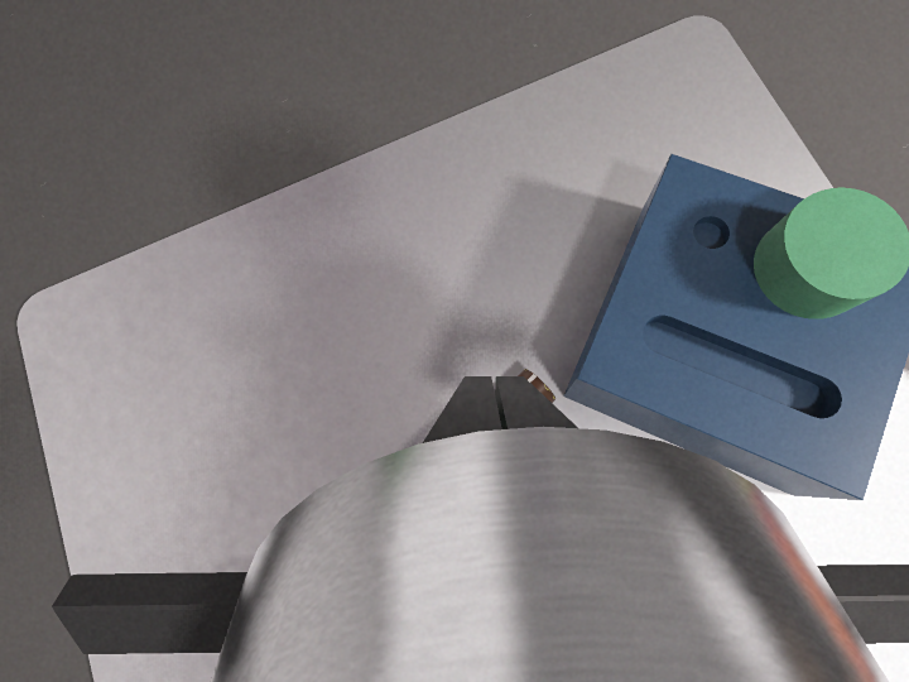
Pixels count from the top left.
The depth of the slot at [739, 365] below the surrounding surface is 0.4 inches.
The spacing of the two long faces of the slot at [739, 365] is 0.7 inches.
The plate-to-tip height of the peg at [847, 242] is 1.1 inches.
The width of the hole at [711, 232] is 0.6 inches.
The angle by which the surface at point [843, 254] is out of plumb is 90°.
